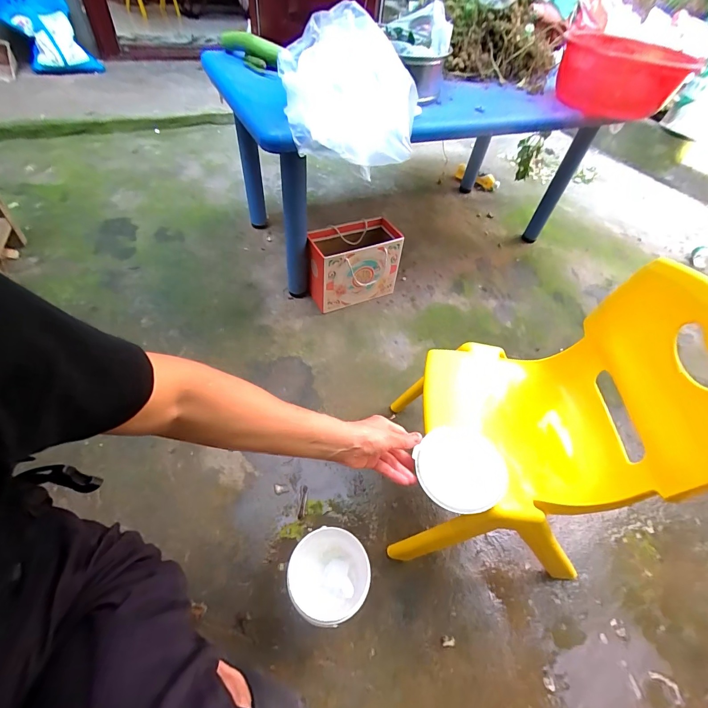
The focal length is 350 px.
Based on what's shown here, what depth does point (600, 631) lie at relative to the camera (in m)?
0.620

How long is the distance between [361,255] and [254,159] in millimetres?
588

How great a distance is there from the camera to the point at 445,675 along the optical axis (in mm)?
574

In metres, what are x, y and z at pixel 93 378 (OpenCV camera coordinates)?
(-0.178, 0.017, 0.240)

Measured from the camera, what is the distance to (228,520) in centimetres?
67.7

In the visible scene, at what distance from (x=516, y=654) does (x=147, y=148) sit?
2121 mm

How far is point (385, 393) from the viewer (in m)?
0.877

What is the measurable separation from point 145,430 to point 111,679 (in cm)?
18.6

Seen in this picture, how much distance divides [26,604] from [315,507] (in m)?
0.467

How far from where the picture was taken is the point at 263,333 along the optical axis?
0.962 m

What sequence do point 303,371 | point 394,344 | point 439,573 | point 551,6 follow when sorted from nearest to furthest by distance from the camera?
point 439,573 < point 303,371 < point 394,344 < point 551,6

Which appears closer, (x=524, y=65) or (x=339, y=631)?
(x=339, y=631)

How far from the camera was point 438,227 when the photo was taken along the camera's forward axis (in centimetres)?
136.2

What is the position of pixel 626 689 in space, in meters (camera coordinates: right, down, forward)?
(0.446, 0.549, 0.576)

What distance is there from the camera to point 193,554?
634 mm

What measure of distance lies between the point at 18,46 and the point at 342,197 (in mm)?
1764

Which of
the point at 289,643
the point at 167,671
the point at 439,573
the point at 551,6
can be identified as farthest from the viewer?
the point at 551,6

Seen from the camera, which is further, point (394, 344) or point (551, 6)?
point (551, 6)

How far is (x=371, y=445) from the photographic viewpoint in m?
0.457

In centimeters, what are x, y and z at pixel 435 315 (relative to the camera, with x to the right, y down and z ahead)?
(25.2, -12.0, 109.1)

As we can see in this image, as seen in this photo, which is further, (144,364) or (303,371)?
(303,371)

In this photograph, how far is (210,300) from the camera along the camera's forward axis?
3.431 ft

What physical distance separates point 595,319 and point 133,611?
0.696 metres
